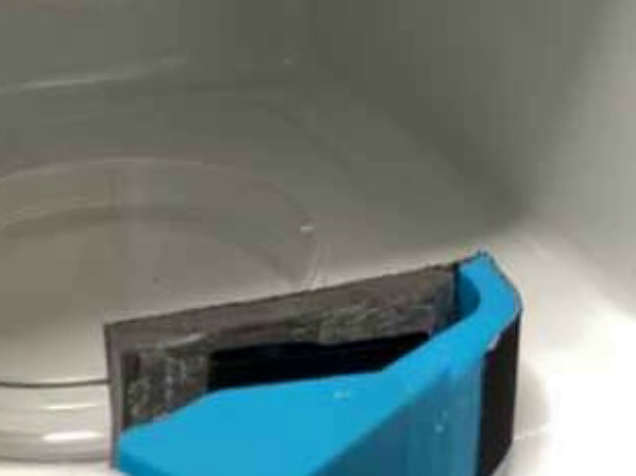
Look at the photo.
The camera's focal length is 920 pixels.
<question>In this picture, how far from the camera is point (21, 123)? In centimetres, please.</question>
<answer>32.9</answer>
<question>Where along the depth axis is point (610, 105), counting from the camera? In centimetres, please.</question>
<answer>20.8</answer>
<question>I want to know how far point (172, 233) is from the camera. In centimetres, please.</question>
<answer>25.7</answer>
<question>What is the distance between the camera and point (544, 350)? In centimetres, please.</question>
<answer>20.7</answer>
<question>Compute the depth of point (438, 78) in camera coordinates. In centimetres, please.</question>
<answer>28.5</answer>
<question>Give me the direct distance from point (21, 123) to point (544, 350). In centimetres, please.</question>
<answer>20.7</answer>
